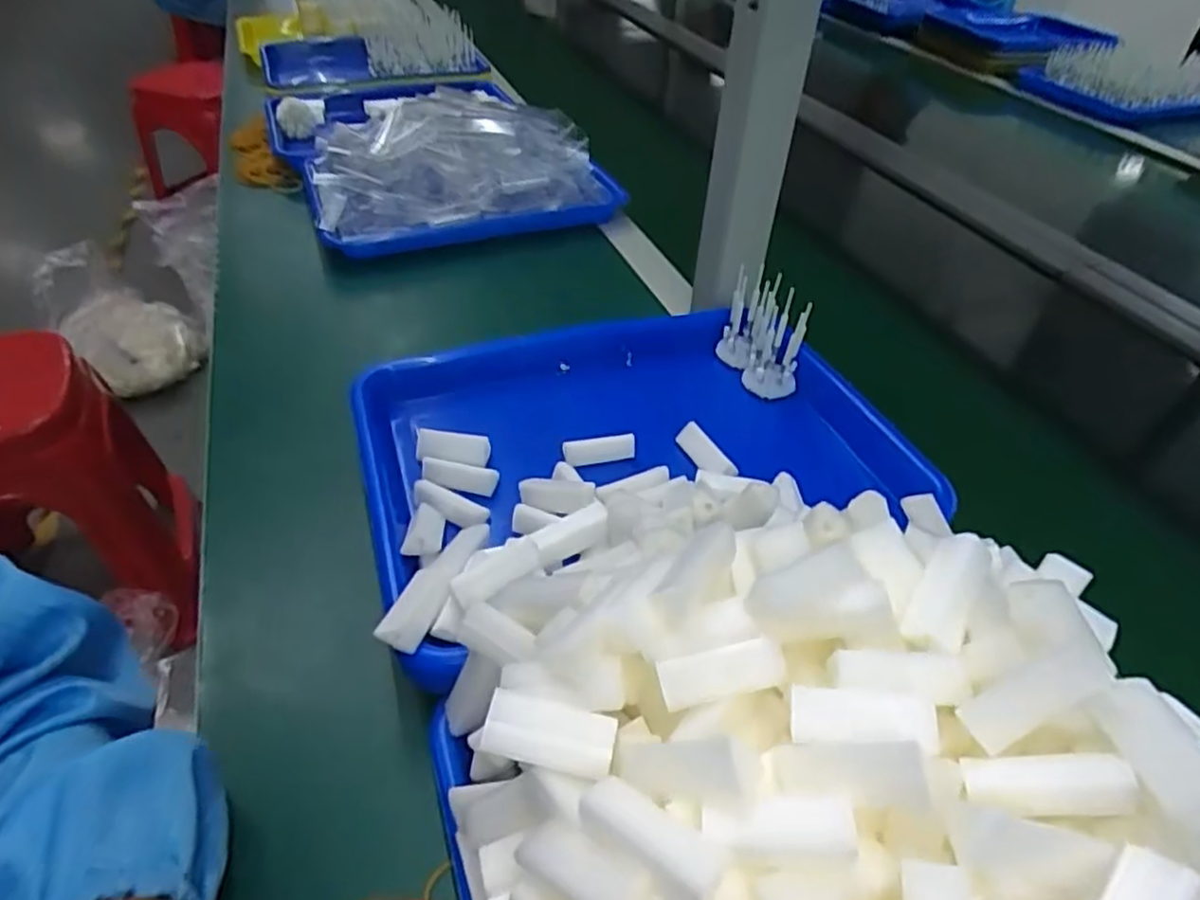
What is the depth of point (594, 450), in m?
0.448
